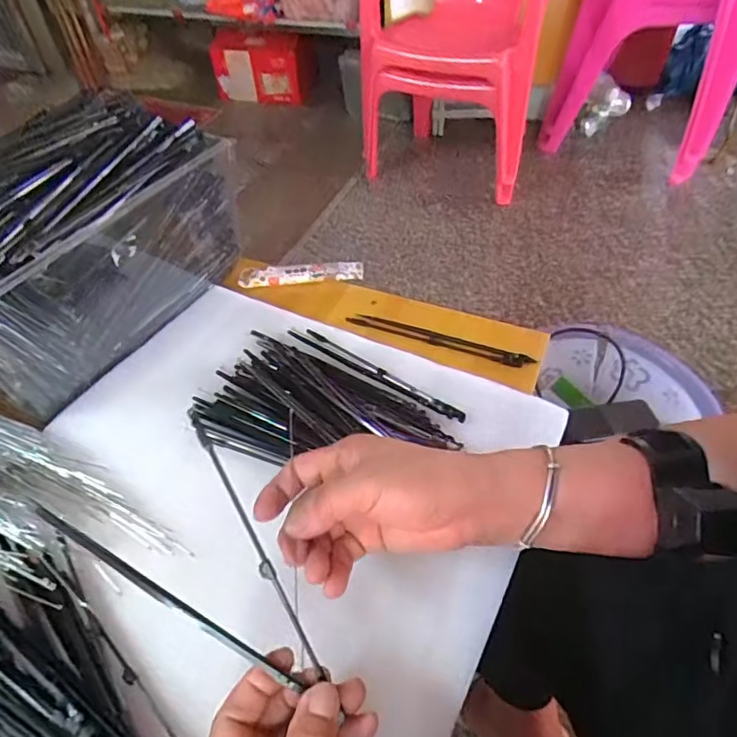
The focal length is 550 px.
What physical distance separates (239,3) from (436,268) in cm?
134.3

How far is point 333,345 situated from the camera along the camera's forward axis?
0.512 m

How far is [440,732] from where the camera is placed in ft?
1.014

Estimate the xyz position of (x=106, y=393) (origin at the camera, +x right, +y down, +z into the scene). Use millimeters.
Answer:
(-228, 22, 480)

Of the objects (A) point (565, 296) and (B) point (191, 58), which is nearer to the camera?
(A) point (565, 296)

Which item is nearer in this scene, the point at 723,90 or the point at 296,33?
the point at 723,90

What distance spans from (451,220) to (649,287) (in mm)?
556

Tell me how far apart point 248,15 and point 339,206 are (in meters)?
0.959

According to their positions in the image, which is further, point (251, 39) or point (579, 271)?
point (251, 39)

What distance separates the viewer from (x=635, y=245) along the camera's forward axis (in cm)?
142.1

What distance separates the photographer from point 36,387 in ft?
1.461

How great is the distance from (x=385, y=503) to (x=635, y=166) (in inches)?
68.95

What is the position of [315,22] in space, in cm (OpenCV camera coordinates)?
(-19.1, -124.4, 198.1)

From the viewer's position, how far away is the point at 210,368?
49.7 cm

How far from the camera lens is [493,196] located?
1647 millimetres

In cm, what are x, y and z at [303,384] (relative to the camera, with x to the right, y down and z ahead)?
(-5.5, 1.3, 46.1)

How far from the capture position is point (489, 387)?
0.471 metres

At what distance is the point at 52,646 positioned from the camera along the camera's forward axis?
0.329 metres

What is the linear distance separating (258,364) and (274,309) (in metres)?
0.093

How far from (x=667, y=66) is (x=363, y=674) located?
2.203 m

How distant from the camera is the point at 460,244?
1.487 metres

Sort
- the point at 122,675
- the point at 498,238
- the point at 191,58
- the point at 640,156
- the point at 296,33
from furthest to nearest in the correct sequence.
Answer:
the point at 191,58 > the point at 296,33 > the point at 640,156 > the point at 498,238 > the point at 122,675

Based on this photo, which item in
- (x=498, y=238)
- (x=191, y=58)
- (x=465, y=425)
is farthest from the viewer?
(x=191, y=58)
